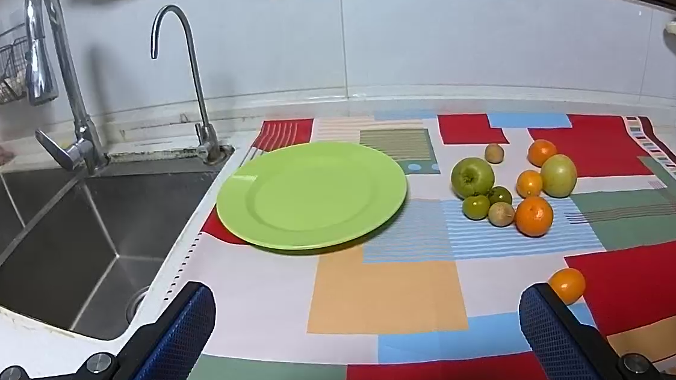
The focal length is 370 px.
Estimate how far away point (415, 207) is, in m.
0.41
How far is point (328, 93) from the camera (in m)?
0.62
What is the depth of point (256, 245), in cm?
34.5
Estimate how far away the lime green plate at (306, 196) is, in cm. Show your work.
Real span: about 21.9 cm
Edge pixels: (217, 211), (406, 180)
Apparent span = sqrt((406 - 217)^2 + (211 - 180)^2) = 192 px
Distance from the camera = focal length * real span / apparent span = 370 * 21.9 / 192 = 42.2 cm
